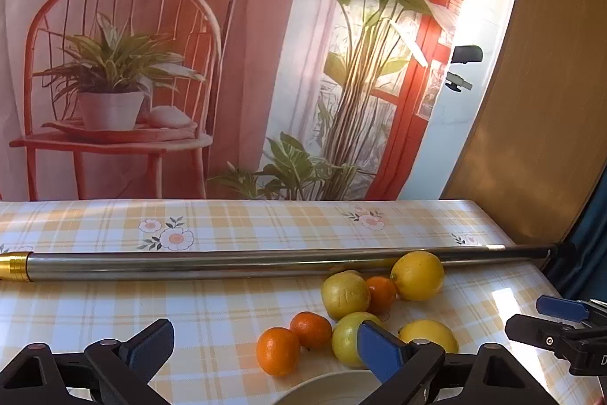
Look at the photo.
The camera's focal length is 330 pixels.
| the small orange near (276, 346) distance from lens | 240 mm. |
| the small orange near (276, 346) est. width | 34 mm. |
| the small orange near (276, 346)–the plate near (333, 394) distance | 58 mm. |
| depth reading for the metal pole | 254 mm. |
